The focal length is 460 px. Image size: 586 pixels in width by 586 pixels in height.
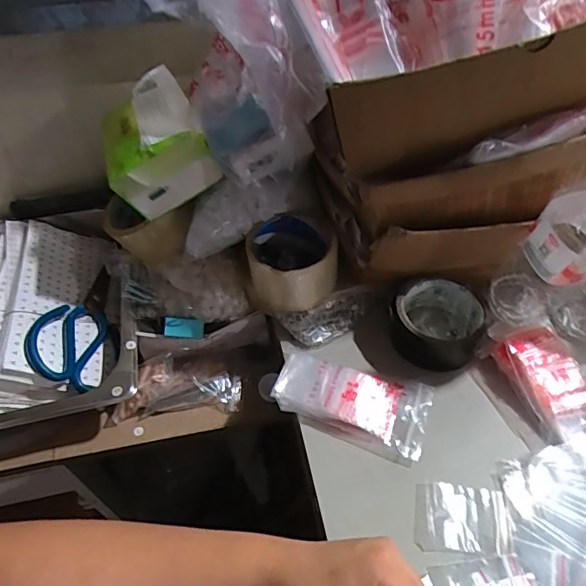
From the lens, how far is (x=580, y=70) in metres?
0.34

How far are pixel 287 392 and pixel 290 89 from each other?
0.27 m

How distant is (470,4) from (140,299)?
0.43 meters

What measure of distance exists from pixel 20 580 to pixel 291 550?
175 mm

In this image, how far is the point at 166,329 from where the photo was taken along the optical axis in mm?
497

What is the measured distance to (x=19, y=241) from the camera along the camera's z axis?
59.6 cm

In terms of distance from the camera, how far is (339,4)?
1.325ft

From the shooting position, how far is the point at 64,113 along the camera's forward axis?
58.8 cm

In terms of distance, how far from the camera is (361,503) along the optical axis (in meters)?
0.39

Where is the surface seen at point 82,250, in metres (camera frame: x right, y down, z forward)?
(-0.302, -0.061, 0.662)

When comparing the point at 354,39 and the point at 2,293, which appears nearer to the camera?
the point at 354,39

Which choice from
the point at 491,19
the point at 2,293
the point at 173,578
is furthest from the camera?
the point at 2,293

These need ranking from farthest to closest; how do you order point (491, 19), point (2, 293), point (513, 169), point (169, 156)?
point (2, 293)
point (169, 156)
point (513, 169)
point (491, 19)

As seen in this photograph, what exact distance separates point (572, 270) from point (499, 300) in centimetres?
12.1

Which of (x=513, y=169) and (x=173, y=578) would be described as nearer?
(x=173, y=578)

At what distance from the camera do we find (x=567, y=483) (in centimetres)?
37.4

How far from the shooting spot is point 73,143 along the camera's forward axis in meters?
0.62

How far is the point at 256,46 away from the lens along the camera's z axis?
0.38 m

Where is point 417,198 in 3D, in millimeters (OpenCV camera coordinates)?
(111, -84, 412)

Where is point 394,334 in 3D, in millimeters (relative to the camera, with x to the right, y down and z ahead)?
(104, 43, 472)

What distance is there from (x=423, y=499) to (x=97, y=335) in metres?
0.40

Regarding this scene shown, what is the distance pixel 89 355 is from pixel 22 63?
330 mm

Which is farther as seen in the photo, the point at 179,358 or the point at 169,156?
the point at 179,358
